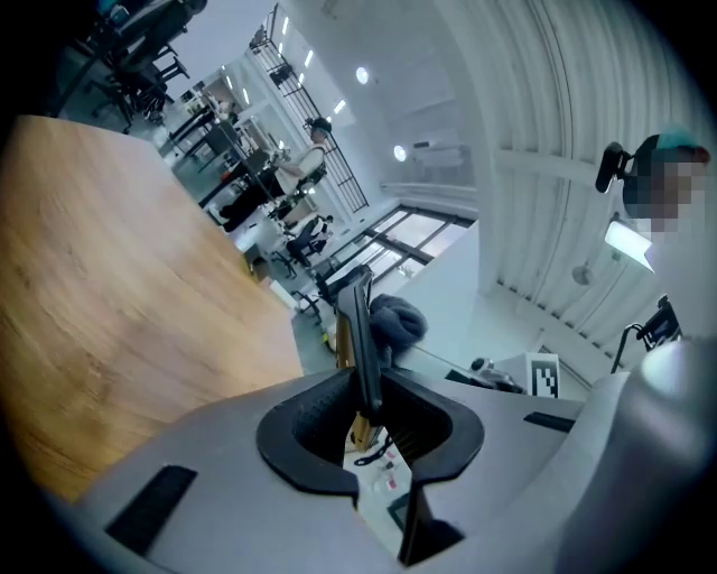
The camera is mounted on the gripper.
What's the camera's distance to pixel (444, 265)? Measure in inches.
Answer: 124.2 inches.
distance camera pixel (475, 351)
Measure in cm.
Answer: 197.8 centimetres.
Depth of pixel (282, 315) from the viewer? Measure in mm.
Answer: 691 millimetres.
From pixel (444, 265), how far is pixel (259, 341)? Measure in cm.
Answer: 337.0 centimetres.
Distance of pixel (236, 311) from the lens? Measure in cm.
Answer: 42.9 centimetres.
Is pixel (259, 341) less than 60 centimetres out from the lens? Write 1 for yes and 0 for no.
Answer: 1
